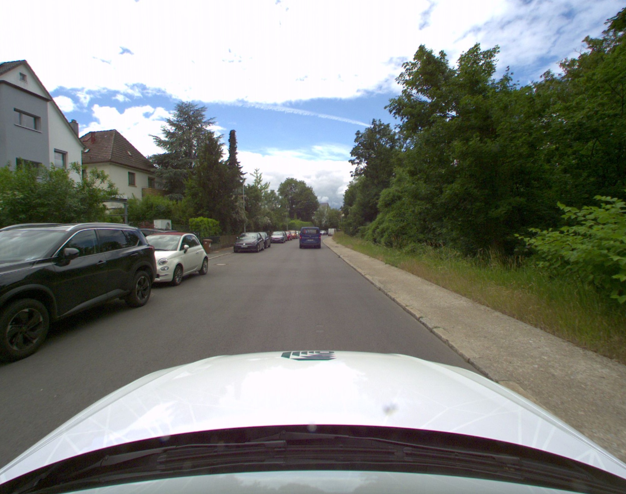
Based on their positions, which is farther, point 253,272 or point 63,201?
point 253,272

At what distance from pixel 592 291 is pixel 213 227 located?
22498mm

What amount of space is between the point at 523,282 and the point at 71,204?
35.5 feet

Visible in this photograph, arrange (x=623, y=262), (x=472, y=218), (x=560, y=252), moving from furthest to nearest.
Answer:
(x=472, y=218)
(x=560, y=252)
(x=623, y=262)

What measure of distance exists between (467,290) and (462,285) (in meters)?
0.31

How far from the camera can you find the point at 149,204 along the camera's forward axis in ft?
85.4

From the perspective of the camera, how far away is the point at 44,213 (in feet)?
26.2

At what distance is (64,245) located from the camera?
253 inches

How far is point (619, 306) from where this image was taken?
4.64 meters

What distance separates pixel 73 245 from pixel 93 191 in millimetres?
4042

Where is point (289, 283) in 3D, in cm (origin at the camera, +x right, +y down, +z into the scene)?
(-72, 104, 965)

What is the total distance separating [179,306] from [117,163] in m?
31.3

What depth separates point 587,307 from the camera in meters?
4.45

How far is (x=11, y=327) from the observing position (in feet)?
12.4

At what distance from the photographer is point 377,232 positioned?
86.2ft

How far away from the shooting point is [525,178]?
1561 centimetres

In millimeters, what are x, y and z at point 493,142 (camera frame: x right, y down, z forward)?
(6246, -3607, 11270)

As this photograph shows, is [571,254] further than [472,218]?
No

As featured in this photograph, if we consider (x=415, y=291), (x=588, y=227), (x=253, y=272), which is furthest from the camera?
(x=253, y=272)

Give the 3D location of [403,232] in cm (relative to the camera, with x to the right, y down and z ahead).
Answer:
(686, -109, 2501)

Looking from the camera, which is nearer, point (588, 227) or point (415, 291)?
point (588, 227)

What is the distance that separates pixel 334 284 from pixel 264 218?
4384 centimetres

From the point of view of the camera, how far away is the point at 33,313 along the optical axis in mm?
4051
